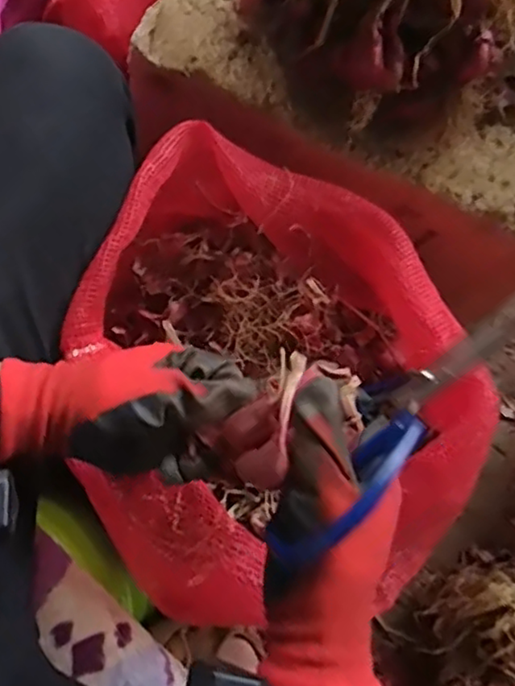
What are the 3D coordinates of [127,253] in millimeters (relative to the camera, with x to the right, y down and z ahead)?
(-120, -84, 562)

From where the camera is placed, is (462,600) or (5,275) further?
(462,600)

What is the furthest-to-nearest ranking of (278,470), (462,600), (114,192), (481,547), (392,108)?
(481,547) > (462,600) > (392,108) > (114,192) > (278,470)

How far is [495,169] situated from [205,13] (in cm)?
29.1

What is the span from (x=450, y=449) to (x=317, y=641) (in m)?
0.17

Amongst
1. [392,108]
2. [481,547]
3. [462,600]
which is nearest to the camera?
[392,108]

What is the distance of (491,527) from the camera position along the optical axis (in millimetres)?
817

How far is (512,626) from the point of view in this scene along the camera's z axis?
2.162 feet

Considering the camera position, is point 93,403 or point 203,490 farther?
point 203,490

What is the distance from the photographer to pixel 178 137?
1.528ft

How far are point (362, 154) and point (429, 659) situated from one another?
0.53 m

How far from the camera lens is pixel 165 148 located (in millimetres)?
462

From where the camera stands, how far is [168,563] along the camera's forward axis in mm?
537

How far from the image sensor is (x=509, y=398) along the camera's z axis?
0.83 metres

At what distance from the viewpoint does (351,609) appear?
329 millimetres

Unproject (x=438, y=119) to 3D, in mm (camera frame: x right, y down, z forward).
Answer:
(144, -182, 510)

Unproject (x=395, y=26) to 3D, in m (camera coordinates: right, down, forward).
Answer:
(0.104, -0.242, 0.469)

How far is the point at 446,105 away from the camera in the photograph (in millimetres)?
504

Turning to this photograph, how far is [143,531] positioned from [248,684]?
0.25 m

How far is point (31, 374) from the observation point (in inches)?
14.03

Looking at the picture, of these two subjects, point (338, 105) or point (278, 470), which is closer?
point (278, 470)

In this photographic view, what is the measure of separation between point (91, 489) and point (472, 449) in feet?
0.99

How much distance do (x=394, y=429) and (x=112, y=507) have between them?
29.4cm
